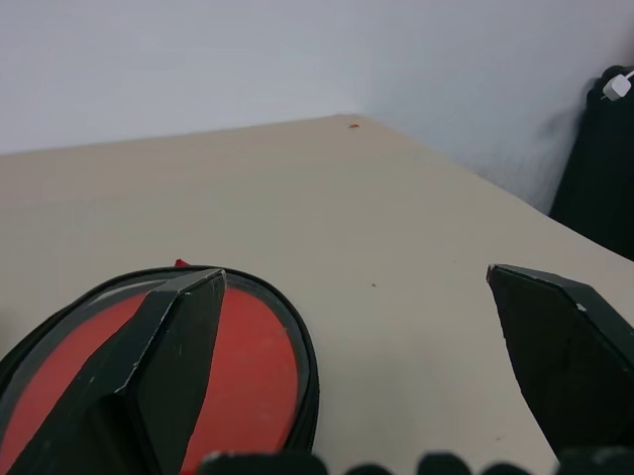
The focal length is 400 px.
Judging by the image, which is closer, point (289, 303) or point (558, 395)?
point (558, 395)

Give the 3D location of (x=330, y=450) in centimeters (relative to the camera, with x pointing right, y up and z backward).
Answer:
(0.7, -10.5, -19.4)

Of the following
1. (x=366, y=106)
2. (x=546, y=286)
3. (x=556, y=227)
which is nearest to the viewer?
(x=546, y=286)

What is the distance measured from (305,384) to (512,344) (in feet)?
0.463

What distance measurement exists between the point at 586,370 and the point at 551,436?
1.8 cm

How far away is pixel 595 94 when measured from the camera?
922mm

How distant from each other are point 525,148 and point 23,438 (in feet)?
3.422

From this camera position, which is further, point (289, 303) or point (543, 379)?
point (289, 303)

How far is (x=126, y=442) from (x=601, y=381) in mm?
76

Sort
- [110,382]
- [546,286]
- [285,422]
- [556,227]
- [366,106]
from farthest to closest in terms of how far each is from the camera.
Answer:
[366,106] > [556,227] > [285,422] > [546,286] > [110,382]

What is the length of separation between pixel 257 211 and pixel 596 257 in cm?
31.4

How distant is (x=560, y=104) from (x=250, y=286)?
0.950 metres

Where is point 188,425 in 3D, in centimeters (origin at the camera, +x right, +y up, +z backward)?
(-2.5, -3.7, -7.6)

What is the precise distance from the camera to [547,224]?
0.399 m

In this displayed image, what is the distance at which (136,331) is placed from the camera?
0.216 feet

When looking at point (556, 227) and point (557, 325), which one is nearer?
point (557, 325)

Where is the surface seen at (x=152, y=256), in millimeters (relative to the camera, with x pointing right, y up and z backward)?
(-139, -16, -333)

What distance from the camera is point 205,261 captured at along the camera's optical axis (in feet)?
1.071

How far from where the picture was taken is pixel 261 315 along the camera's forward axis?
25.5cm

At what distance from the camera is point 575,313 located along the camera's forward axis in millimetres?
71

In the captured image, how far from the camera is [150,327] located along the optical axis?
0.067 meters

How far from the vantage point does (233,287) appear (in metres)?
0.275

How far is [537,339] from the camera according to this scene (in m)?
0.082
